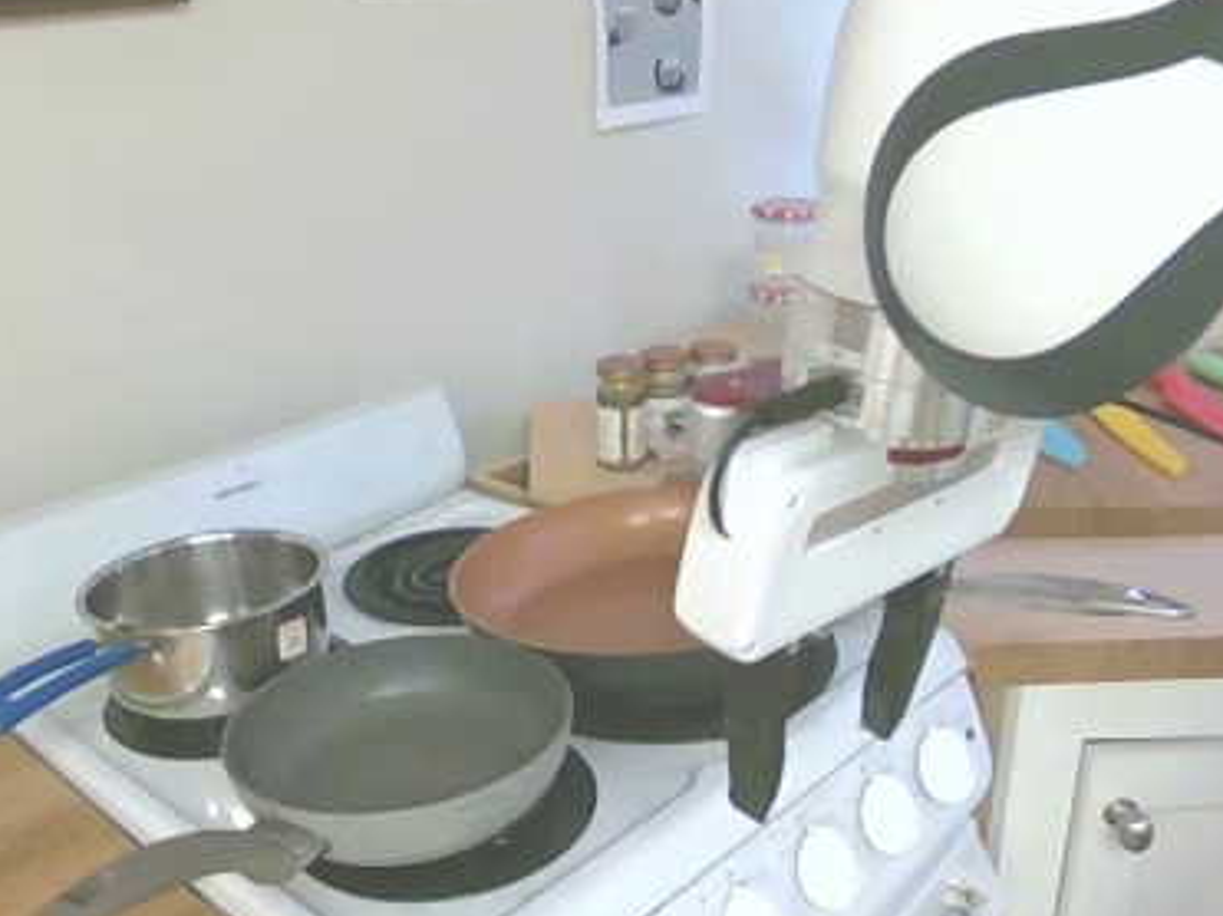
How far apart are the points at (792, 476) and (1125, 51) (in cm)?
17.8
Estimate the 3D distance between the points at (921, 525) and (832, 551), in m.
0.061
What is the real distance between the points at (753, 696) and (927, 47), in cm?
25.3
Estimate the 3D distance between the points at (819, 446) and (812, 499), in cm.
1.9
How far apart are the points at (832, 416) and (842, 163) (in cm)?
9.1
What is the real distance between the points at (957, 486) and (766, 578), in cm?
12.3
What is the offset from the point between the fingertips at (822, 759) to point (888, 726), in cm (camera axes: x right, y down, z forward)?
3.5, -1.2, 1.7
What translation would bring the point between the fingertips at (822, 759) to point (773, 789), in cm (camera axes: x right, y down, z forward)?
-3.2, 0.5, -3.9
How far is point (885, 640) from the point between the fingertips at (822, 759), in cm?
6.1
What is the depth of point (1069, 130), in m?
0.314
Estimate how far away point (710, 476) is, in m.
0.466
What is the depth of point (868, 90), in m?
0.438
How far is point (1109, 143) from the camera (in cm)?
30.9
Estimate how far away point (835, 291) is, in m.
0.474
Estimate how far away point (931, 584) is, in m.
0.562
